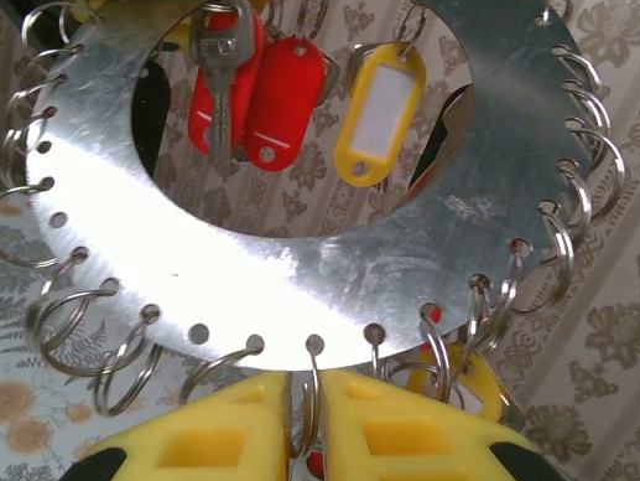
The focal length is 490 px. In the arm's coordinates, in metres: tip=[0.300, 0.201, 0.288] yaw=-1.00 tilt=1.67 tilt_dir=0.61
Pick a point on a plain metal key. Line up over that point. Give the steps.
Plain metal key: at (219, 63)
Going straight down, the gripper lands at: (306, 391)
Error right in the picture: about -0.042 m
Error up in the picture: about 0.076 m
Picture right, in the arm's axes = (cos(yaw), sin(yaw)) = (cos(-1.00), sin(-1.00)) = (0.540, -0.841)
Picture up, in the arm's axes = (-sin(yaw), cos(yaw)) = (0.841, 0.540)
Move = error right * picture right + error up * picture up = -0.042 * (0.540, -0.841) + 0.076 * (0.841, 0.540) = (0.041, 0.076) m
New position = tip + move = (0.300, 0.201) + (0.041, 0.076) = (0.341, 0.277) m
Distance to move = sqrt(0.041^2 + 0.076^2) = 0.086 m
Lined up before moving (within 0.02 m)? 0.086 >= 0.02, so no
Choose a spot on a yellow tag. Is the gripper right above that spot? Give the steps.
Yellow tag: at (383, 114)
Going straight down, the gripper lands at: (306, 391)
Error right in the picture: about 0.012 m
Error up in the picture: about 0.083 m
Picture right, in the arm's axes = (cos(yaw), sin(yaw)) = (cos(-1.00), sin(-1.00)) = (0.540, -0.841)
Picture up, in the arm's axes = (-sin(yaw), cos(yaw)) = (0.841, 0.540)
Move = error right * picture right + error up * picture up = 0.012 * (0.540, -0.841) + 0.083 * (0.841, 0.540) = (0.076, 0.035) m
New position = tip + move = (0.300, 0.201) + (0.076, 0.035) = (0.376, 0.236) m
Distance to move = sqrt(0.076^2 + 0.035^2) = 0.084 m
Lined up (within 0.02 m)? 0.084 >= 0.02, so no
